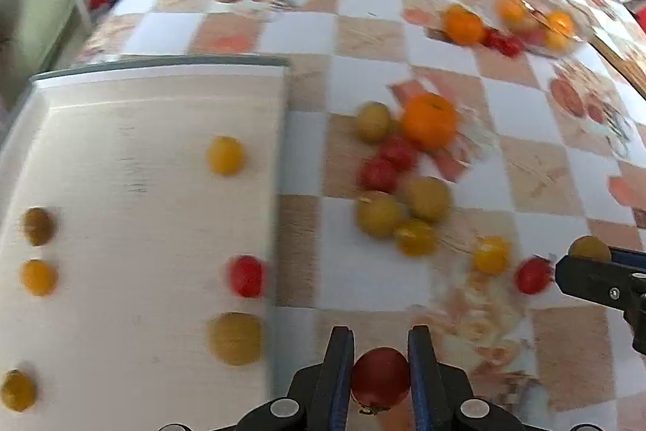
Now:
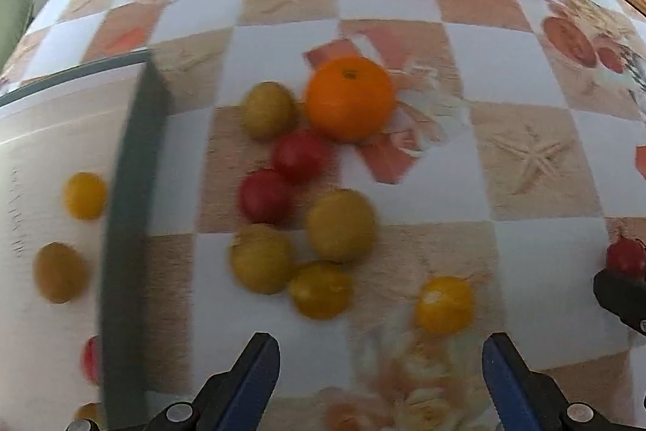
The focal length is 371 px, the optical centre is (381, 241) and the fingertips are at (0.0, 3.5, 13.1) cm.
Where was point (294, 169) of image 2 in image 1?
[398, 162]
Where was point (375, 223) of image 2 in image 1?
[448, 203]
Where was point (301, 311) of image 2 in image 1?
[401, 251]
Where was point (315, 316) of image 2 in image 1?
[409, 256]
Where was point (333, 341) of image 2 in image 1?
[419, 274]
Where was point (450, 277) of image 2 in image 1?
[496, 237]
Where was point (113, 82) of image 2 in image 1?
[252, 75]
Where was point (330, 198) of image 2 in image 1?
[426, 182]
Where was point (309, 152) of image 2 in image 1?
[406, 154]
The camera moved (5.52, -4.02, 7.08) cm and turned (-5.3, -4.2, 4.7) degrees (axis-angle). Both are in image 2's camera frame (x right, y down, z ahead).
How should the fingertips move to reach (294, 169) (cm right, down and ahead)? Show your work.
Match in image 1: (398, 162)
Lens distortion: small
Corrected for the turn = (398, 162) rotated by (5.3, 4.2, -4.7) degrees = (418, 122)
Shift in x = 418 - 294 = 124 px
Pixels from centre = 418 - 381 = 37 px
Depth = (focal length * move right - pixels from centre * move ahead) / shift = (371 * 5.52 - 37 * 7.08) / 124 = (2047.92 - 261.96) / 124 = 1785.96 / 124 = 14.4 cm
Right of the camera: about -3.5 cm
Down from the camera: about -2.9 cm
Offset = (right, down, depth) - fingertips = (-3.5, -2.9, 14.4) - (0.0, 3.5, 13.1) = (-3.5, -6.4, 1.3) cm
Would closing now pinch that exact spot? no
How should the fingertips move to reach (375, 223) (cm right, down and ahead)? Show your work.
Match in image 1: (448, 203)
Lens distortion: small
Corrected for the turn = (448, 203) rotated by (5.3, 4.2, -4.7) degrees = (473, 160)
Shift in x = 473 - 375 = 98 px
Pixels from centre = 473 - 381 = 92 px
Depth = (focal length * move right - pixels from centre * move ahead) / shift = (371 * 5.52 - 92 * 7.08) / 98 = (2047.92 - 651.36) / 98 = 1396.56 / 98 = 14.3 cm
Right of the camera = (x - centre x) * depth / focal length = (375 - 381) * 14.3 / 371 = -0.2 cm
Down from the camera = (y - centre y) * depth / focal length = (223 - 241) * 14.3 / 371 = -0.7 cm
Offset = (right, down, depth) - fingertips = (-0.2, -0.7, 14.3) - (0.0, 3.5, 13.1) = (-0.2, -4.2, 1.2) cm
Would closing now pinch that exact spot? no
